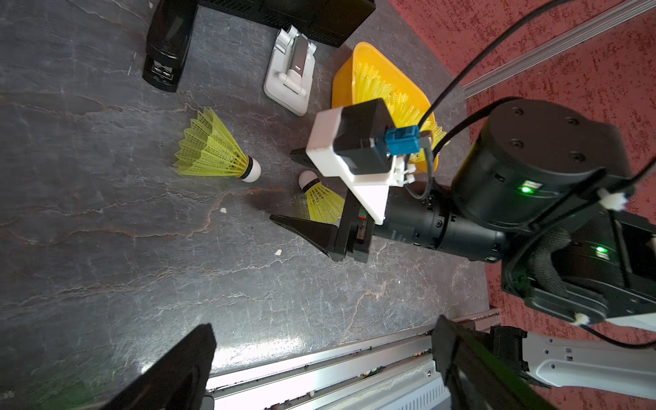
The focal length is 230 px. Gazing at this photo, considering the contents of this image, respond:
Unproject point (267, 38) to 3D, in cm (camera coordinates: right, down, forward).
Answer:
(-8.0, -21.8, 32.4)

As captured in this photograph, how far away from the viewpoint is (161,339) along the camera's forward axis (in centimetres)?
20.1

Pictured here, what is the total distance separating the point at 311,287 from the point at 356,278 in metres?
0.086

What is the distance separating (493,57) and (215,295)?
1.020 m

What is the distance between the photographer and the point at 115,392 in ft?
0.587

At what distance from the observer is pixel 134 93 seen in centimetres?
21.7

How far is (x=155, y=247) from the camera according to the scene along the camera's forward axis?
0.685 feet

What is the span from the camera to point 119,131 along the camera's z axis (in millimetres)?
206

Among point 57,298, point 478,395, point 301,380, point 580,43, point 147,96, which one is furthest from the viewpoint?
point 580,43

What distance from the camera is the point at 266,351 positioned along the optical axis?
25.6 centimetres

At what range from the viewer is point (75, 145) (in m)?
0.187

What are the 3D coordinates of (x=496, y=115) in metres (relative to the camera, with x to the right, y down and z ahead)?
(0.106, -0.051, 0.142)

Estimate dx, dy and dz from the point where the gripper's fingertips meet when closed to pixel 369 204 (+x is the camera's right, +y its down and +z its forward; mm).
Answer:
(33, -50, 75)

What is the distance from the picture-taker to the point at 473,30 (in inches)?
26.96

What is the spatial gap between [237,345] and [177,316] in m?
0.067

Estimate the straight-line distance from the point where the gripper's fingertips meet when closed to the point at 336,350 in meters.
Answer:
0.261

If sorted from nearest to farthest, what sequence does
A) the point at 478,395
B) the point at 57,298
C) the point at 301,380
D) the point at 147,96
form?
the point at 478,395 → the point at 57,298 → the point at 147,96 → the point at 301,380

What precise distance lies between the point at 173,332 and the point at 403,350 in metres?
0.363

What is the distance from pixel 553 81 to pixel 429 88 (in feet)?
1.357

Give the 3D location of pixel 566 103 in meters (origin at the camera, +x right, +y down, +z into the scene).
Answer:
(0.711, -0.275, 0.676)

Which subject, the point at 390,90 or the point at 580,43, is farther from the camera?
the point at 580,43

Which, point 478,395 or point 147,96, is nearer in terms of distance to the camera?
point 478,395

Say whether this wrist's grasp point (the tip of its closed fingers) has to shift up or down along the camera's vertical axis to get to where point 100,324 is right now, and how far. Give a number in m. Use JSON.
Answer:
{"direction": "down", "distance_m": 0.038}

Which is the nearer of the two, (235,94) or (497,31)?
(235,94)

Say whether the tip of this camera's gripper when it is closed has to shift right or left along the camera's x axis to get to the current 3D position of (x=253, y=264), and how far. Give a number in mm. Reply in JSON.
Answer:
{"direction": "left", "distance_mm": 81}

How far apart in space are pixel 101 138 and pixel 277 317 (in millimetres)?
236

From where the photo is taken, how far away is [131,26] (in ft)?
0.734
